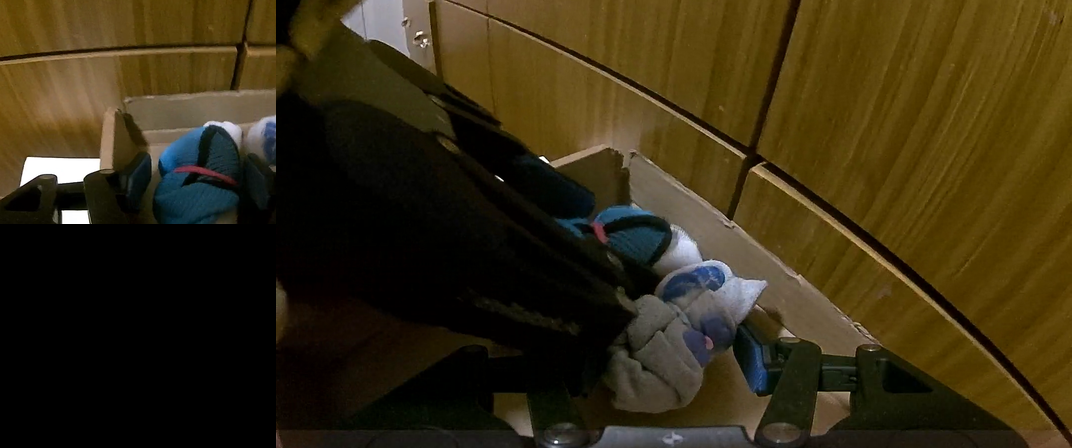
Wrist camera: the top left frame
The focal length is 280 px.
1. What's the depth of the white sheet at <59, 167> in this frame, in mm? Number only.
207
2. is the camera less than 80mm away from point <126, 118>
No.
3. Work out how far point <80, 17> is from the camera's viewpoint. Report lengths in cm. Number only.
11.6
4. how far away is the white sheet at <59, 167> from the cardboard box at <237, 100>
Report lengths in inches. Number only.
5.5
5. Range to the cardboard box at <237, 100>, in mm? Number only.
150
